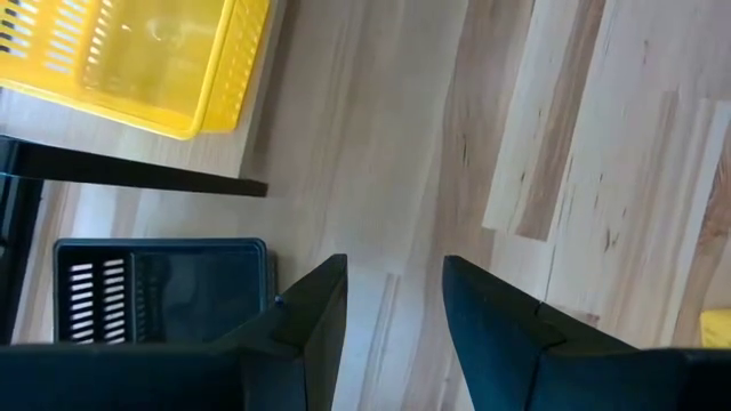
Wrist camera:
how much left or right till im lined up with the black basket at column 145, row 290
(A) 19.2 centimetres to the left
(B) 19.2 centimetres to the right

(A)

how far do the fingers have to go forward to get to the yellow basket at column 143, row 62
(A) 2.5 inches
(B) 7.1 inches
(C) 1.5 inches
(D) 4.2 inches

(B)

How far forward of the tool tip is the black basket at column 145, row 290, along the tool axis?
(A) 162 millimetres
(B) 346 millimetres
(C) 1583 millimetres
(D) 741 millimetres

(A)

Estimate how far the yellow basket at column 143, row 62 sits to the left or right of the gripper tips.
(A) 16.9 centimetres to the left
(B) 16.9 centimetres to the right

(A)

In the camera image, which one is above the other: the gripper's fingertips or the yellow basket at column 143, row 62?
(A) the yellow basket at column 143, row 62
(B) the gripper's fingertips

(A)

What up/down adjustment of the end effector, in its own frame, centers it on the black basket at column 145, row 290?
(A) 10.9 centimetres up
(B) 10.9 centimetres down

(B)

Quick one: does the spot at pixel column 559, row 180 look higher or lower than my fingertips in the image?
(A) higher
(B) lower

(A)

